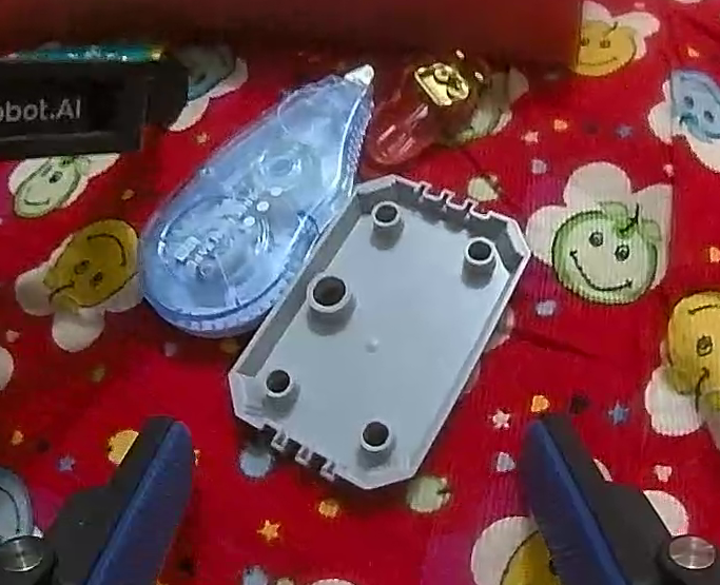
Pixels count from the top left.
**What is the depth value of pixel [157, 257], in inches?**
6 in.

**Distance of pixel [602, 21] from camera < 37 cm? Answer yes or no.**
yes

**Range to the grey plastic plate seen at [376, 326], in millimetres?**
It's about 141 mm away.

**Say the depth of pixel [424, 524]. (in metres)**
Looks like 0.12 m.

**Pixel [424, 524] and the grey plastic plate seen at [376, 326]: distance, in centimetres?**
That's roughly 4 cm.

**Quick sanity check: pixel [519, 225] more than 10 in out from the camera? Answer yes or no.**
no

